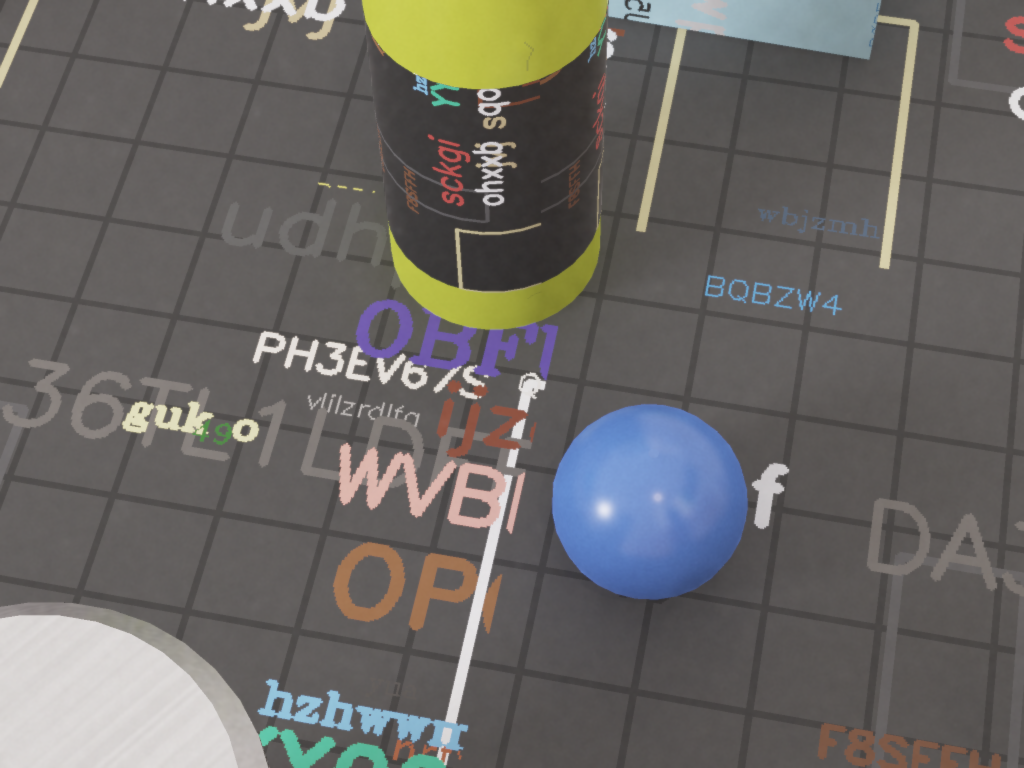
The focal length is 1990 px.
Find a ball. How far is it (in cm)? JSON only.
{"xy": [649, 502], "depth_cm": 38.6}
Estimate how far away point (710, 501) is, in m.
0.390
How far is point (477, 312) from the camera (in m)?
0.448
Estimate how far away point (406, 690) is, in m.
0.407
